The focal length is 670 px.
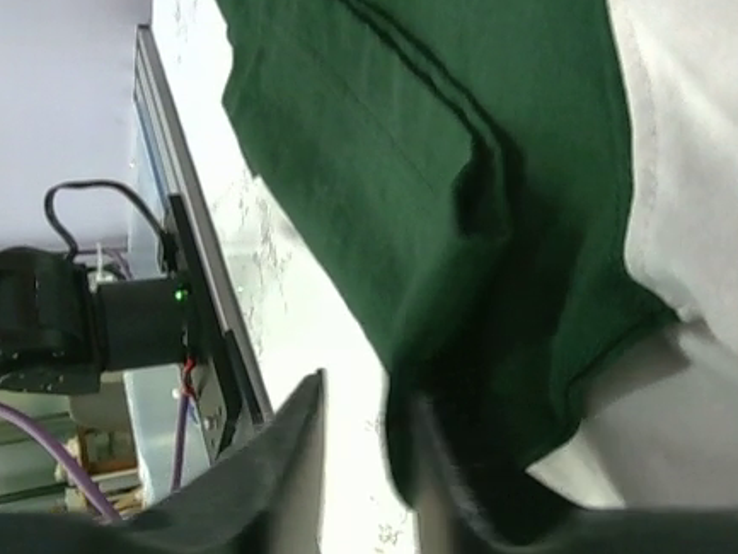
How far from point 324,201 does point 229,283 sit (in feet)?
0.681

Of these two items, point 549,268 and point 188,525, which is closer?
point 188,525

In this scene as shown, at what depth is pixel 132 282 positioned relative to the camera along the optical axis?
455 millimetres

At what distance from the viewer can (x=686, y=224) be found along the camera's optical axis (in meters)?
0.116

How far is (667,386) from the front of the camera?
122mm

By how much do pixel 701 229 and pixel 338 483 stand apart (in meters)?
0.199

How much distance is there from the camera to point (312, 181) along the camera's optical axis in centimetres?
23.3

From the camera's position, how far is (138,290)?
44.6cm

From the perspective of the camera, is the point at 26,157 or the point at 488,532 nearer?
the point at 488,532

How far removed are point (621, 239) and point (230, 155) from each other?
29.4 cm

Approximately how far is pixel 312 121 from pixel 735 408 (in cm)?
16.5

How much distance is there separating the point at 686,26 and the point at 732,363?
0.058m

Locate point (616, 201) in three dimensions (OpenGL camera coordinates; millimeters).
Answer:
(47, 14, -125)

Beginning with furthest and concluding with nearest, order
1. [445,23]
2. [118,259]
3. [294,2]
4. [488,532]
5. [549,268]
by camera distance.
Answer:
[118,259] → [294,2] → [445,23] → [549,268] → [488,532]

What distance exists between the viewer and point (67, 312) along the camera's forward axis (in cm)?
40.9

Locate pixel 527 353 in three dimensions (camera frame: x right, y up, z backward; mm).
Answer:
(35, -17, -146)

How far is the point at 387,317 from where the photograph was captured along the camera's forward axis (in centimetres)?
19.5

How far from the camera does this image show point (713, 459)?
0.376ft

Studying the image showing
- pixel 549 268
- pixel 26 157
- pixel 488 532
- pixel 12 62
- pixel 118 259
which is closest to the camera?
pixel 488 532

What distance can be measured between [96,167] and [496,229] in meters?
0.679

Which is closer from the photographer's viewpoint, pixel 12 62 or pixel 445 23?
pixel 445 23

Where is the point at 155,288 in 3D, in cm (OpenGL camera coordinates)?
(-14.4, -0.8, -45.1)

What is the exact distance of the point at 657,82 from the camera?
119mm
